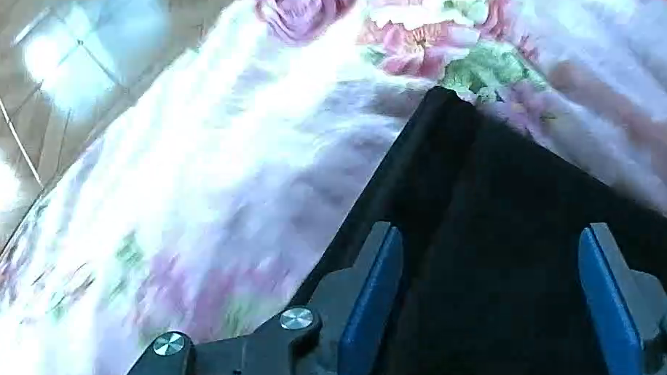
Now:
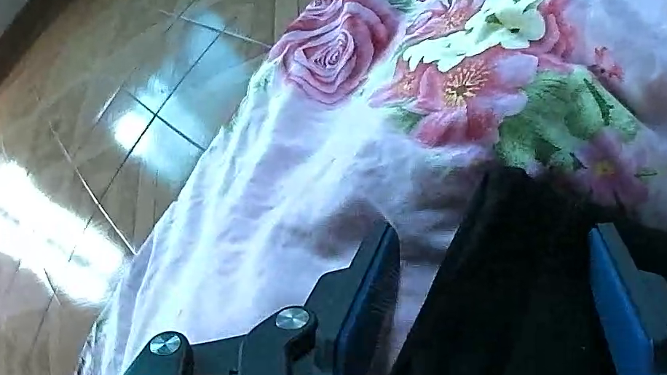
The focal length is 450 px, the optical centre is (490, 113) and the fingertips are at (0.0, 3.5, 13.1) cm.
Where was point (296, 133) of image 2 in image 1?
[266, 61]
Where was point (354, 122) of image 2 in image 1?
[327, 56]
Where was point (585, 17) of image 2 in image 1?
[519, 12]
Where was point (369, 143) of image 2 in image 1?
[344, 65]
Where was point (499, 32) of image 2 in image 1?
[453, 12]
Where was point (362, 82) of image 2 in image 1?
[323, 33]
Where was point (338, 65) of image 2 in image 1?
[304, 17]
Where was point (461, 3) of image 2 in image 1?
out of view
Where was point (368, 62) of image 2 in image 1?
[330, 18]
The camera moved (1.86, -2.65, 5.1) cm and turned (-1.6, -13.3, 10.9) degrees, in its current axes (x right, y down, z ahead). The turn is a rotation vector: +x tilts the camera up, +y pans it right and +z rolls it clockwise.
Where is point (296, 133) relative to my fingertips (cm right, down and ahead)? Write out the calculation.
In image 1: (266, 61)
Lens distortion: too large to triangulate
Estimated depth ≈ 20.0 cm
Right of the camera ≈ -9.2 cm
Down from the camera ≈ 0.9 cm
From the fingertips = (right, down, depth) - fingertips = (-9.2, 0.9, 20.0) - (0.0, 3.5, 13.1) = (-9.2, -2.6, 6.9) cm
Between the fingers? no
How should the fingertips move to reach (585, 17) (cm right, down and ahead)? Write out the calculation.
In image 1: (519, 12)
Lens distortion: small
Without the rotation = (519, 12) rotated by (1.6, 13.3, -10.9) degrees = (605, -19)
Shift in y = -19 - 17 = -36 px
Pixels from centre = -19 - 113 = -132 px
Depth = (focal length · move down - pixels from centre · move ahead) / shift = (450 · (-2.65) - (-132) · 5.1) / (-36) = (-1192.5 - (-673.2)) / (-36) = -519.3 / (-36) = 14.4 cm
Right of the camera ≈ 3.2 cm
Down from the camera ≈ -3.2 cm
From the fingertips = (right, down, depth) - fingertips = (3.2, -3.2, 14.4) - (0.0, 3.5, 13.1) = (3.2, -6.7, 1.3) cm
Between the fingers? no
